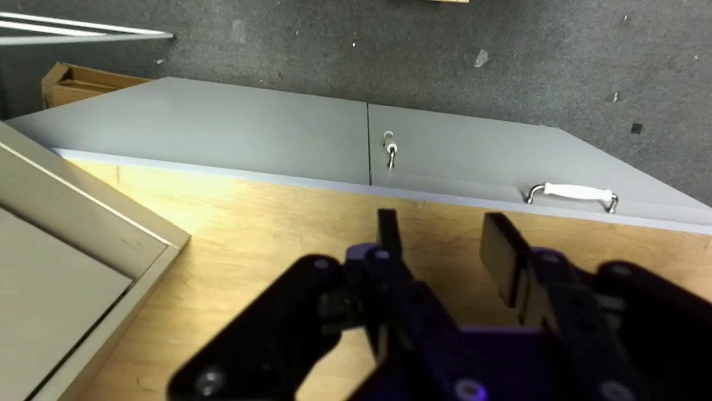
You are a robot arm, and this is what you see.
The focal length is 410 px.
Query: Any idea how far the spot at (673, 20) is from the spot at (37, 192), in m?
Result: 1.479 m
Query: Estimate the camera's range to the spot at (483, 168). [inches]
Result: 26.6 in
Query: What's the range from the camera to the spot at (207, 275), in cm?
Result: 49.6 cm
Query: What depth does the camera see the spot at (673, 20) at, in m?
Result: 1.131 m
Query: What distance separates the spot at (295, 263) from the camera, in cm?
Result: 12.1 cm
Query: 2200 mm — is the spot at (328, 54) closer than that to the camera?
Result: yes
